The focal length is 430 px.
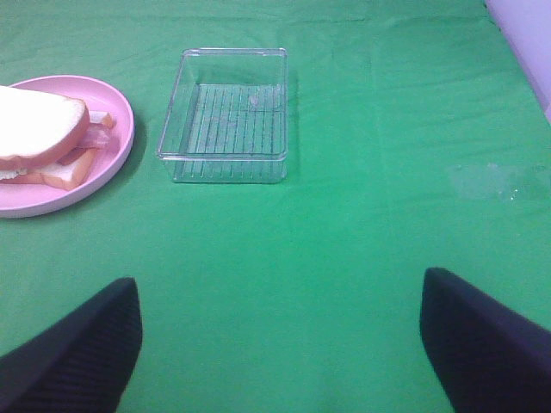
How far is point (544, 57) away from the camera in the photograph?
1.835 feet

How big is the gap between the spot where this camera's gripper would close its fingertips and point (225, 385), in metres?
0.247

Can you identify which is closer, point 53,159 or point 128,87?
point 53,159

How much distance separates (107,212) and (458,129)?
405 millimetres

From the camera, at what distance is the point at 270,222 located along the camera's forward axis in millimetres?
430

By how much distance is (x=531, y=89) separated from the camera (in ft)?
1.838

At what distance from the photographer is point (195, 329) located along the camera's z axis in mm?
362

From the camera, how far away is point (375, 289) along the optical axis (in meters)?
0.383

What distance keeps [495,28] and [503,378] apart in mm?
688

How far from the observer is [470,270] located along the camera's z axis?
0.395 m

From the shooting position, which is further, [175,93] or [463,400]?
[175,93]

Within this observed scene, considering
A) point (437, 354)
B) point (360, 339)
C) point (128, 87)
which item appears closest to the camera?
point (437, 354)

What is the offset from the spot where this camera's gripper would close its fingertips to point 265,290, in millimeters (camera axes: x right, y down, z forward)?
(-9, 57, 263)

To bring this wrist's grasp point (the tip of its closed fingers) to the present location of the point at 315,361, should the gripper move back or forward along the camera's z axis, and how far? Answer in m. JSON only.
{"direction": "forward", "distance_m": 0.224}

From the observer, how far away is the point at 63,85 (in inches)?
21.36

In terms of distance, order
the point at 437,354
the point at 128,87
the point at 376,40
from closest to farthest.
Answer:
the point at 437,354 → the point at 128,87 → the point at 376,40

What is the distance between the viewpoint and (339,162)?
0.481 metres

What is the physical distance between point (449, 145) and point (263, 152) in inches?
8.41

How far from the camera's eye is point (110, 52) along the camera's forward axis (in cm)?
61.0

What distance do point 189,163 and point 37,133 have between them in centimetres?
15.3

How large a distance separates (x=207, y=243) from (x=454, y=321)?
33.1cm

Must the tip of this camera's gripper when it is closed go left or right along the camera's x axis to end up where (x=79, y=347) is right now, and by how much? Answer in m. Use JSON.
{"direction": "left", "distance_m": 0.039}

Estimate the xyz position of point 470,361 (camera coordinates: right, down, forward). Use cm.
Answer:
(4.3, 3.7, 9.5)

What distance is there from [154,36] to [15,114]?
25.0 cm

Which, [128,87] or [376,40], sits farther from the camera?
[376,40]

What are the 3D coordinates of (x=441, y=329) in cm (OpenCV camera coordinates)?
(4.1, 3.4, 10.8)

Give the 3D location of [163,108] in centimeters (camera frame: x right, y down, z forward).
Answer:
(-14.0, -10.3, 53.8)
